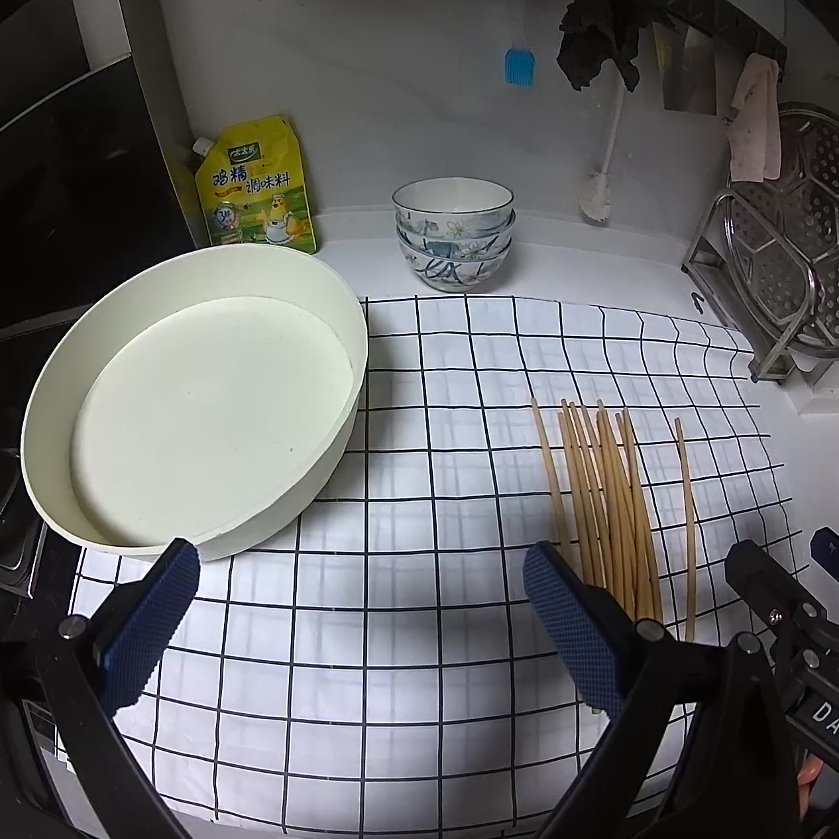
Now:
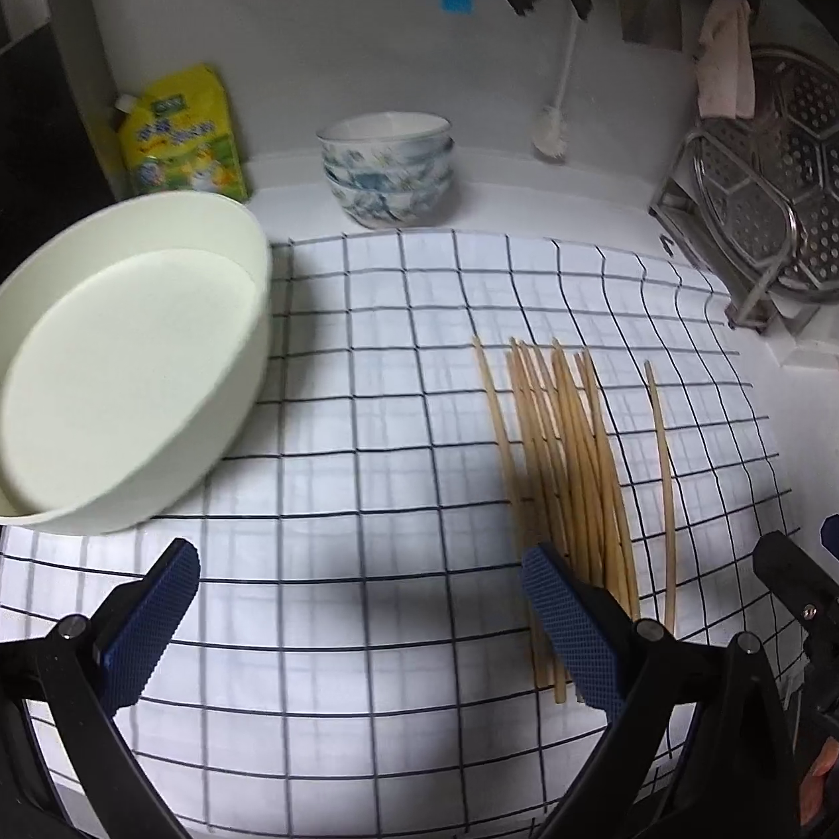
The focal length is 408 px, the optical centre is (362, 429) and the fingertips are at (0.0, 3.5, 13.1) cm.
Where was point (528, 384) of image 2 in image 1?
[576, 441]
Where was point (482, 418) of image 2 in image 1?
[538, 471]
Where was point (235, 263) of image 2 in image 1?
[318, 318]
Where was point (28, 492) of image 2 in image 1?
[111, 519]
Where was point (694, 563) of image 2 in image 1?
[711, 597]
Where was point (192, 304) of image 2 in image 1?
[280, 354]
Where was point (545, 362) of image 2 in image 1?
[591, 421]
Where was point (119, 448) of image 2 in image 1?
[215, 485]
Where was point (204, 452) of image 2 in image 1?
[304, 495]
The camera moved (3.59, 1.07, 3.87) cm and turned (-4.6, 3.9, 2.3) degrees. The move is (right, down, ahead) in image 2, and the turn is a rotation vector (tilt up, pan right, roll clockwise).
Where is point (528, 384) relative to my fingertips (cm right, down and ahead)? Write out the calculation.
In image 1: (576, 441)
Lens distortion: too large to triangulate
Estimated depth ≈ 26.9 cm
Right of the camera ≈ 11.7 cm
Down from the camera ≈ -3.2 cm
Offset = (right, down, depth) − fingertips = (11.7, -3.2, 26.9) − (0.0, 3.5, 13.1) = (11.7, -6.7, 13.8) cm
If I closed now, would that point be between the fingertips? no
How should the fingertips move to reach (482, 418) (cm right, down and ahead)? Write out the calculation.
In image 1: (538, 471)
Lens distortion: too large to triangulate
Estimated depth ≈ 25.9 cm
Right of the camera ≈ 7.9 cm
Down from the camera ≈ -0.7 cm
Offset = (right, down, depth) − fingertips = (7.9, -0.7, 25.9) − (0.0, 3.5, 13.1) = (7.9, -4.2, 12.8) cm
If I closed now, would that point be between the fingertips? no
